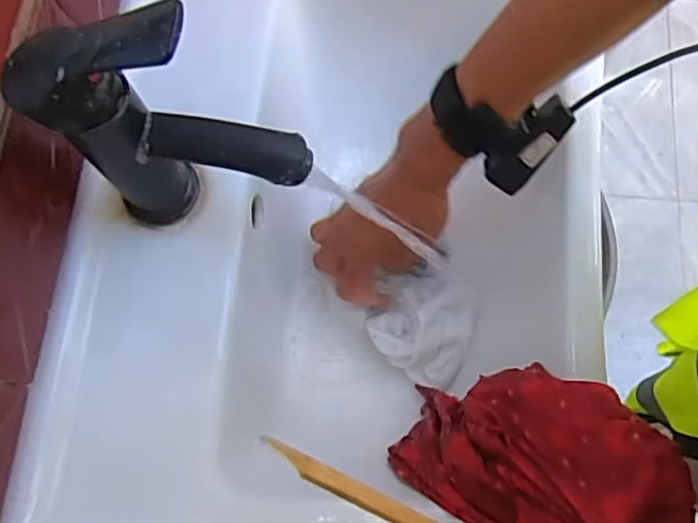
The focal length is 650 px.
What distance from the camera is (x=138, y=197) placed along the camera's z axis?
15.88 inches

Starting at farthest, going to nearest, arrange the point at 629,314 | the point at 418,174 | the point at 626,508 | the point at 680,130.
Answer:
the point at 680,130 → the point at 629,314 → the point at 418,174 → the point at 626,508

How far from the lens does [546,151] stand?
1.366ft

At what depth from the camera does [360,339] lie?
20.25 inches

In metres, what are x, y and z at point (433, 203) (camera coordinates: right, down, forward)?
(0.058, -0.040, 0.439)

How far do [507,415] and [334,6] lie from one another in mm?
325

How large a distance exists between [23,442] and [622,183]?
1.143m

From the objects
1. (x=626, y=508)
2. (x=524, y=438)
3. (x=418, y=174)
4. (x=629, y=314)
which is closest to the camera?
(x=626, y=508)

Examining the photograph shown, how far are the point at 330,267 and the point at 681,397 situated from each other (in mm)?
272

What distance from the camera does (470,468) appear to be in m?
0.373

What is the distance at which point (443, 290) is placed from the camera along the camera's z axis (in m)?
0.492

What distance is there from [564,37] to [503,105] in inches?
2.09

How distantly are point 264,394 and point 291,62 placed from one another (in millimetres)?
254

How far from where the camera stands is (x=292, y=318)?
50.9 centimetres

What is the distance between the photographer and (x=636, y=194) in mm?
1223

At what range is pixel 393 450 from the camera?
437 mm

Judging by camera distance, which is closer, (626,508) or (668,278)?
(626,508)

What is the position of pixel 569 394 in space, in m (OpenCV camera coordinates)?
(0.124, 0.074, 0.354)

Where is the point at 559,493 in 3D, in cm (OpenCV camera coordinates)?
(11.2, 12.3, 33.9)

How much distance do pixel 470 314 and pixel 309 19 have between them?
0.845 ft

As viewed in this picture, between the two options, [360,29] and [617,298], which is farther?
[617,298]

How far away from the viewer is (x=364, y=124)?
0.532 m

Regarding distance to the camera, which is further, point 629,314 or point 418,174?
point 629,314
